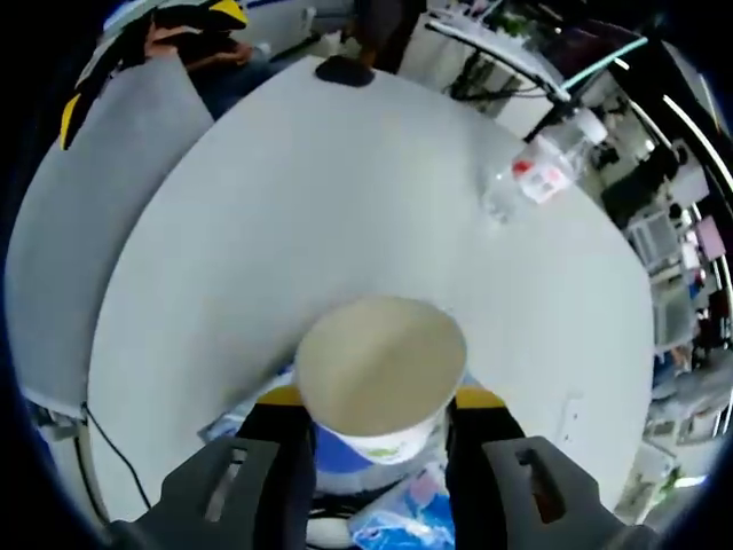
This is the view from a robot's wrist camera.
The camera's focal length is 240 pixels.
Q: Estimate the real-world distance between the beige paper cup seen at (380,369) and the spot at (536,413). Measure in millimeters.
A: 254
Q: Where along the depth axis is the beige paper cup seen at (380,369), counting from the camera (millimeters)?
A: 80
Q: What is the depth value of the spot at (522,425) (millimeters)?
A: 197
Q: I'm wondering how far the spot at (214,303) is from the spot at (487,293). Measure in millimeters.
A: 257
Q: camera to the spot at (317,355) longer than camera to the spot at (214,303)?
A: nope
